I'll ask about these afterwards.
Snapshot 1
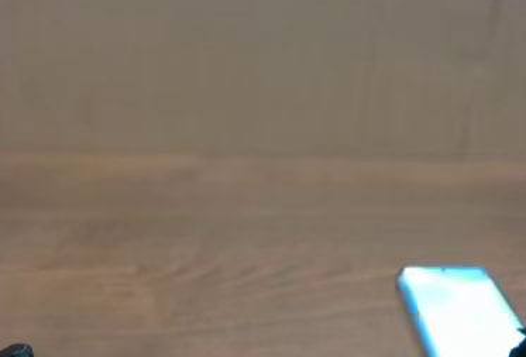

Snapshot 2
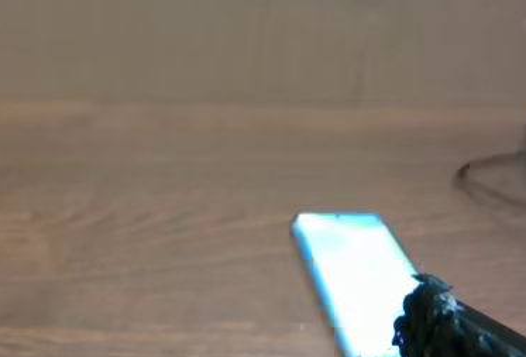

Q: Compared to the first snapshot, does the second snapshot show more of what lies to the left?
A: no
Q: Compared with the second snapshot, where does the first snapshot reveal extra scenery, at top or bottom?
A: top
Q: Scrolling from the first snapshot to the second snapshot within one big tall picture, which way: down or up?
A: down
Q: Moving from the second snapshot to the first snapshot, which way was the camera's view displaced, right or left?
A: left
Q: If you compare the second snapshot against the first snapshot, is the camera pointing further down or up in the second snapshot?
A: down
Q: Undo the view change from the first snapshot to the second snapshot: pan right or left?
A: left
